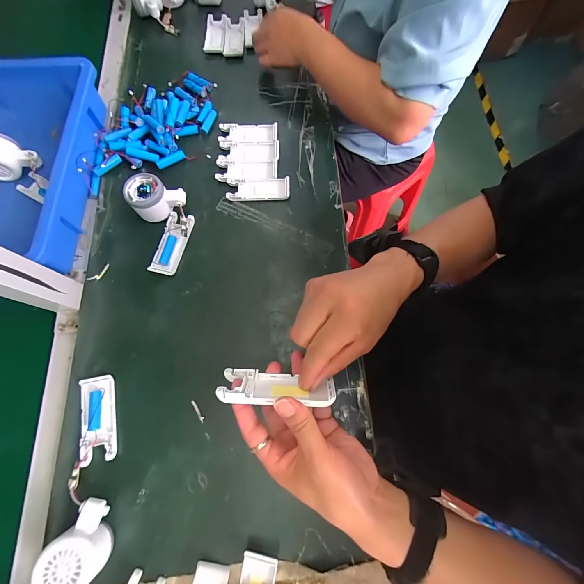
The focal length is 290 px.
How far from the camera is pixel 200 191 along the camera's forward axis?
50.2 centimetres

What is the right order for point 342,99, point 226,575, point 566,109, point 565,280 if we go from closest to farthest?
1. point 565,280
2. point 226,575
3. point 342,99
4. point 566,109

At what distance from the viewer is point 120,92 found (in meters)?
0.58

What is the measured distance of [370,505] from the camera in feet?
0.77

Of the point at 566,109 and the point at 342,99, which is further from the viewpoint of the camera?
the point at 566,109

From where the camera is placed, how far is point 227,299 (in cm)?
43.3

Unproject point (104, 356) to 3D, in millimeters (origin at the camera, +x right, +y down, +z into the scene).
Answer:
(-264, 90, 403)

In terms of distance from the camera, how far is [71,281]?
407 mm

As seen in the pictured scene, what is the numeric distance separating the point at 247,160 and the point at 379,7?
30.1 centimetres

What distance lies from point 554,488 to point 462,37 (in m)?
0.53

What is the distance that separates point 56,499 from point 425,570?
1.378 feet

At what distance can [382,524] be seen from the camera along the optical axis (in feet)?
0.76

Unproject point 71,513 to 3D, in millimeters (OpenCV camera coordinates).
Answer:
(-267, 268, 345)

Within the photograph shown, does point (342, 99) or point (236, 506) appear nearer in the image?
point (236, 506)

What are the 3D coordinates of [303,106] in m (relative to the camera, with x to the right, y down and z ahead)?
(0.023, -0.354, 0.548)

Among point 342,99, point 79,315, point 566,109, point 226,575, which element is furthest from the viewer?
point 566,109

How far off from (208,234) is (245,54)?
0.43 m

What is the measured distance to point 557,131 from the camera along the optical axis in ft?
4.51

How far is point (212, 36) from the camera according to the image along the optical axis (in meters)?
0.62

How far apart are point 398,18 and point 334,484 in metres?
0.57

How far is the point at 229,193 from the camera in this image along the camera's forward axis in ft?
1.57

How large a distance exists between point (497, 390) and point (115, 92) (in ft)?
2.65

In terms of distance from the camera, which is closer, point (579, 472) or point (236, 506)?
point (579, 472)
